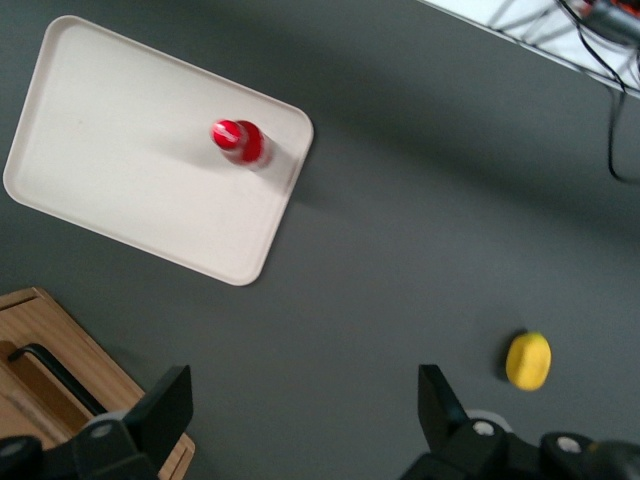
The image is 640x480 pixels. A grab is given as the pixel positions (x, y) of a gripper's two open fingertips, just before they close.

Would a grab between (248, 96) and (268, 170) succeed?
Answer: No

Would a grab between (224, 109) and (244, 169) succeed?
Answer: Yes

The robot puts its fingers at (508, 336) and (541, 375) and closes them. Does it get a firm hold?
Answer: Yes

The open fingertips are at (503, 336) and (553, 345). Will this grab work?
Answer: Yes

